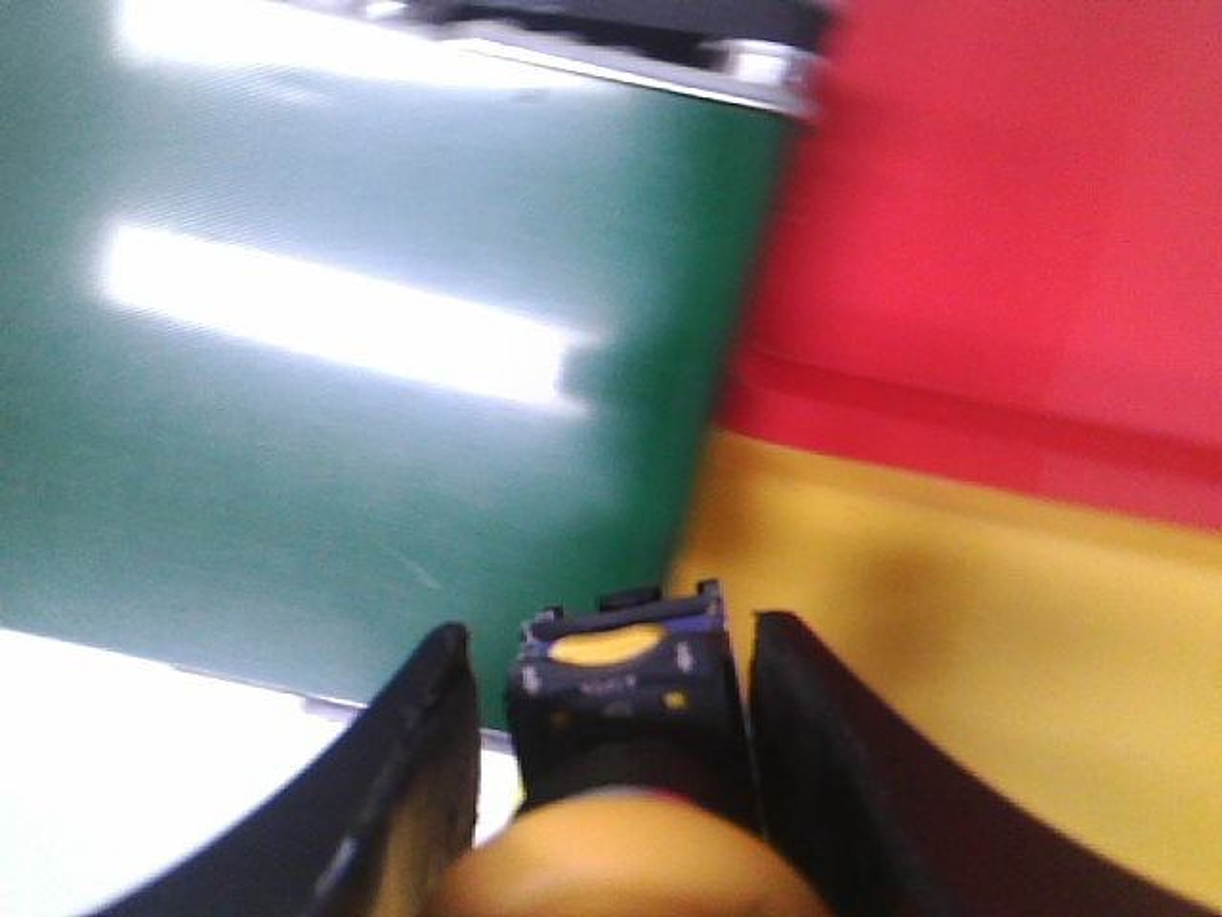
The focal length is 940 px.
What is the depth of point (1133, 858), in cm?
28.0
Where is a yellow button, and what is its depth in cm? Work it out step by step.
Location: (604, 648)
Edges: (551, 655), (662, 637)
Apparent span = √((662 − 551)² + (655 − 637)²) = 112 px
Physical span ≈ 1.4 cm
Depth = focal length × physical span ÷ apparent span = 940 × 1.4 ÷ 112 = 11.8 cm
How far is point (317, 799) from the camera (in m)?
0.08
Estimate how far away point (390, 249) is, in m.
0.21
